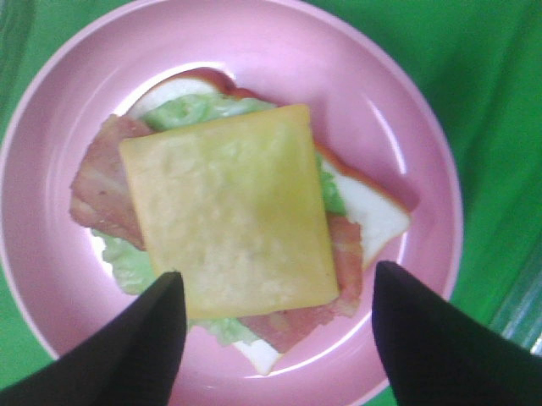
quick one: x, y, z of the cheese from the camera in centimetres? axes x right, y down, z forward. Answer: (-2.1, 0.1, 18.8)
